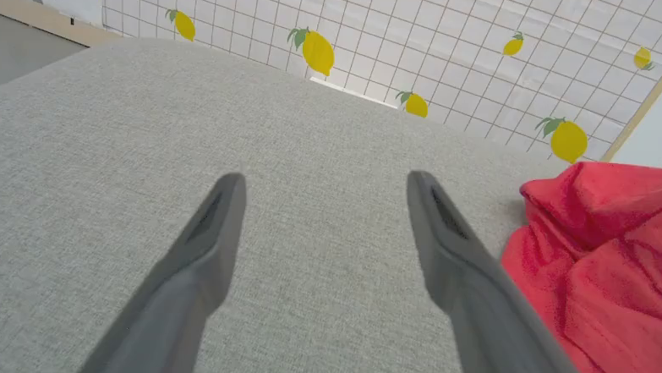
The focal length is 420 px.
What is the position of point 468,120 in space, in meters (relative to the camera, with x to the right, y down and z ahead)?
(0.306, -0.150, 0.926)

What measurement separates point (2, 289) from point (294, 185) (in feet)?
0.551

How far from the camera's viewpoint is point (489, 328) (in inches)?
2.72

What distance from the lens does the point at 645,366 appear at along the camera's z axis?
21.7cm

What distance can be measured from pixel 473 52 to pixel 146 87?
702 mm

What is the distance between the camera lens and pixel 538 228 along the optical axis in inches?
11.39

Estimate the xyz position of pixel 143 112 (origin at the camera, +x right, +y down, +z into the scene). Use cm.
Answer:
(-14.7, -5.9, 31.2)

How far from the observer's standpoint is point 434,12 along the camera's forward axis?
81.6 centimetres

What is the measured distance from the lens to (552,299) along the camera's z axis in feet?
0.810

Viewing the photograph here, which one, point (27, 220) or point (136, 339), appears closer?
point (136, 339)

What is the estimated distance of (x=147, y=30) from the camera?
97.9 centimetres

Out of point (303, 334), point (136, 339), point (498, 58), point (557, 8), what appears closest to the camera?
point (136, 339)

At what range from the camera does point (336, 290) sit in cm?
22.6

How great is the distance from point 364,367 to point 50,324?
143 millimetres

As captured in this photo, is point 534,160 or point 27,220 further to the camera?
point 534,160

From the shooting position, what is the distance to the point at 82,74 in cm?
34.4

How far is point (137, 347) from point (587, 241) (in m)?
0.287

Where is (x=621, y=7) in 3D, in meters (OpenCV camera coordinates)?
(0.533, -0.329, 0.744)

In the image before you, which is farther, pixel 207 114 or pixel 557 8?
pixel 557 8

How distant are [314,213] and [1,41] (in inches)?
45.46

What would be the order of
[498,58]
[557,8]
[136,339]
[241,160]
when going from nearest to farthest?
[136,339], [241,160], [557,8], [498,58]

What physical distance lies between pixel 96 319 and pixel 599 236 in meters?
0.287

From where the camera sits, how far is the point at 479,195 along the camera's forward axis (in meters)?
0.332
